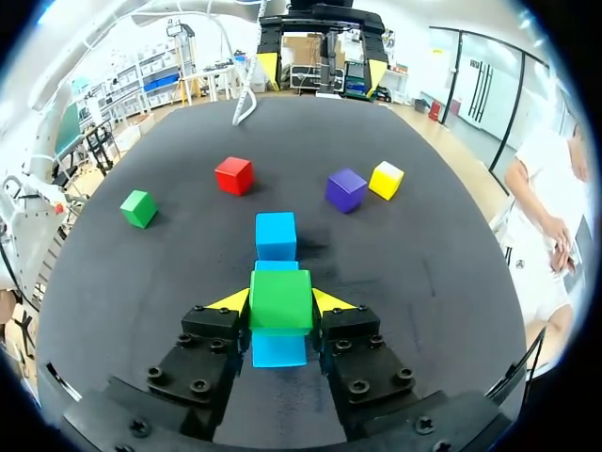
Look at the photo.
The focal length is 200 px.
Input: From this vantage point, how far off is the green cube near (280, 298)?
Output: 3.3 in
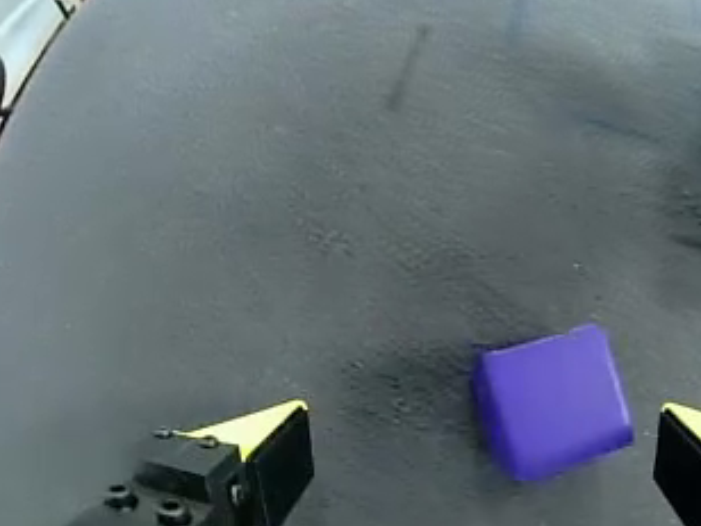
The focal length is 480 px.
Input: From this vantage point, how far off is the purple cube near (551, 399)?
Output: 4.0 in
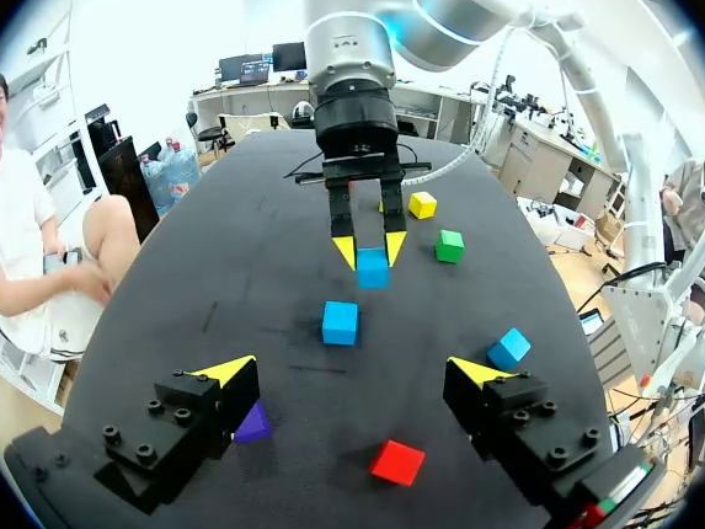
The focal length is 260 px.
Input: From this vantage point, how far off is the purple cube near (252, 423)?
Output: 6.2 in
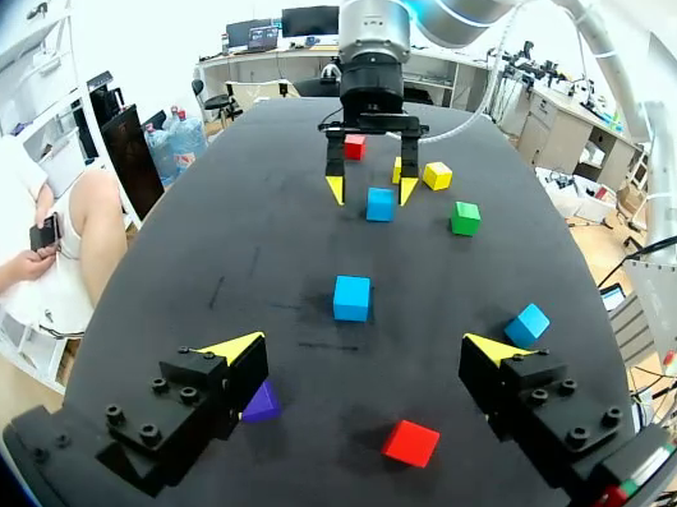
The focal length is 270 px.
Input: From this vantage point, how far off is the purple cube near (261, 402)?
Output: 6.7 in
